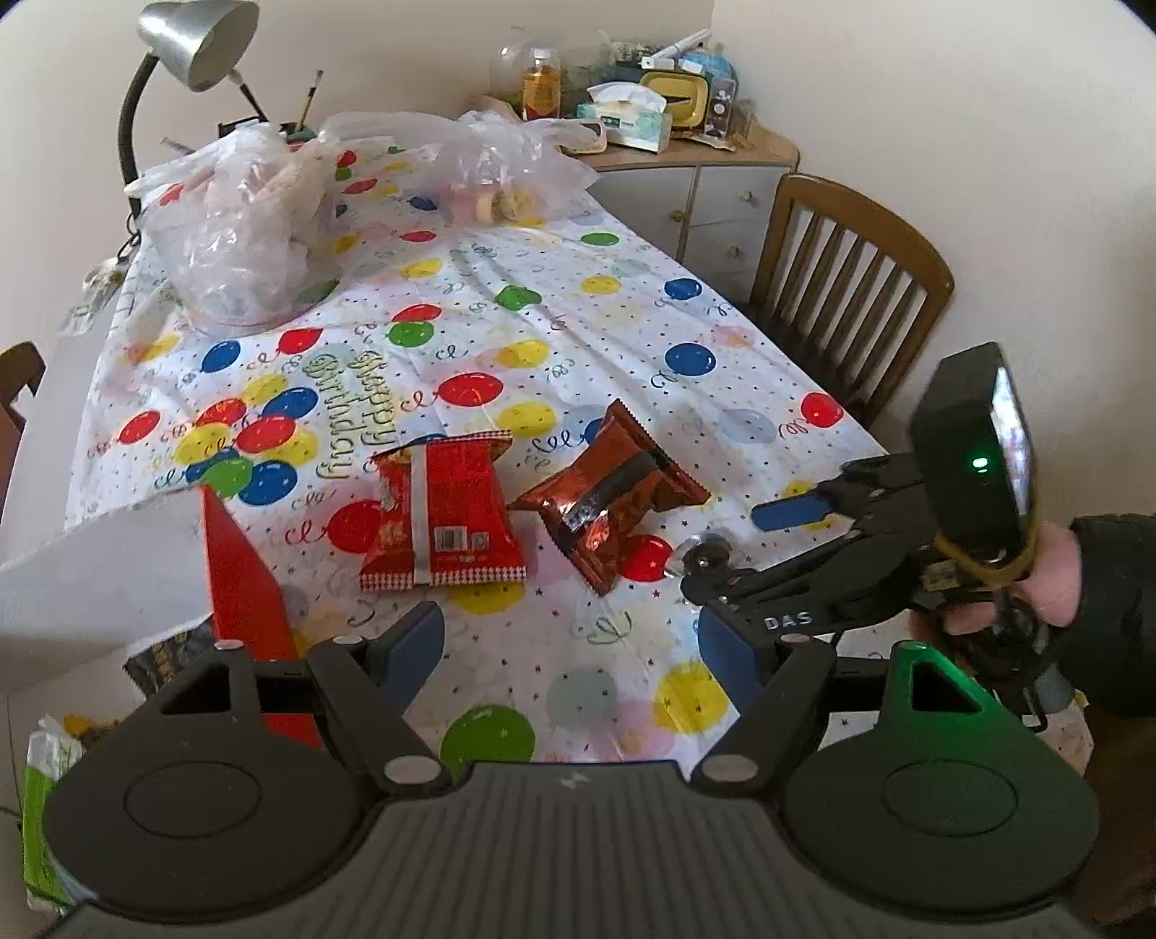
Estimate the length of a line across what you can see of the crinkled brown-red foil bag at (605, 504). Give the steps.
Actual span ≈ 9.0 cm
Edge pixels: (559, 550), (662, 449)
Apparent span = √((662 − 559)² + (550 − 449)²) = 144 px
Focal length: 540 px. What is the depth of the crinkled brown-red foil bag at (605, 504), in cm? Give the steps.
Distance = focal length × actual span / apparent span = 540 × 9.0 / 144 = 33.8 cm
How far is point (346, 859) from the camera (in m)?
0.043
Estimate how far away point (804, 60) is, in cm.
79.9
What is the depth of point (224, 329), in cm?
46.0
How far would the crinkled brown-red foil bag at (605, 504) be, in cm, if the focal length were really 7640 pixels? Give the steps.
Distance = focal length × actual span / apparent span = 7640 × 9.0 / 144 = 477.5 cm
